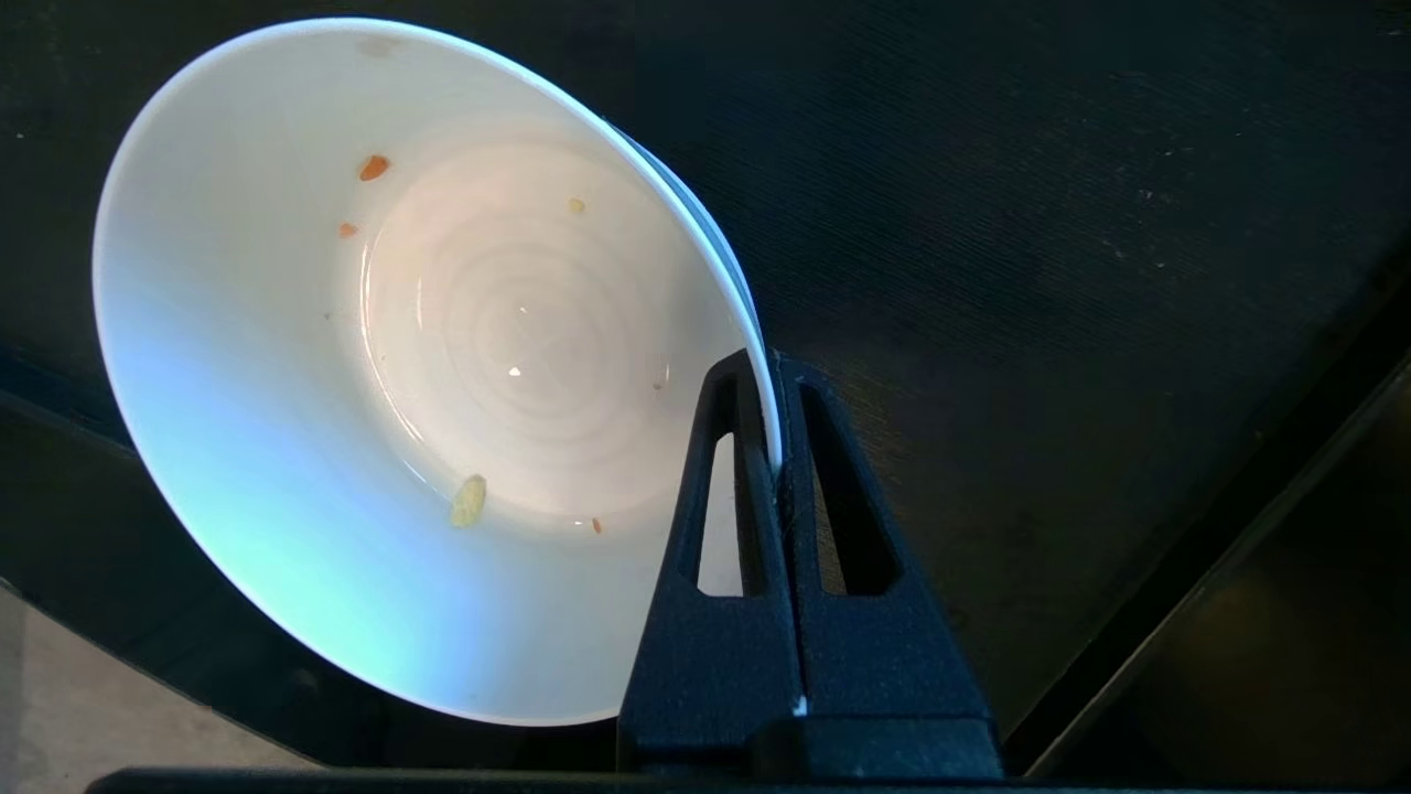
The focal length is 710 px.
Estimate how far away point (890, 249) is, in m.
0.16
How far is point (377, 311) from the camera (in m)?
0.16
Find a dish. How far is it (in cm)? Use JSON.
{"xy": [331, 440], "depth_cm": 16.3}
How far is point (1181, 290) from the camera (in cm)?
15.5
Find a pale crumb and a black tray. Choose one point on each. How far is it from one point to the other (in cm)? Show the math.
Pale crumb: at (467, 499), depth: about 17.6 cm
Black tray: at (1048, 276), depth: about 15.8 cm
Difference in the image plane: about 14.6 cm
Depth difference = 17.6 - 15.8 = 1.8 cm
Straight-line distance = sqrt(difference in the image plane^2 + depth difference^2) = sqrt(14.6^2 + 1.8^2) = 14.7 cm
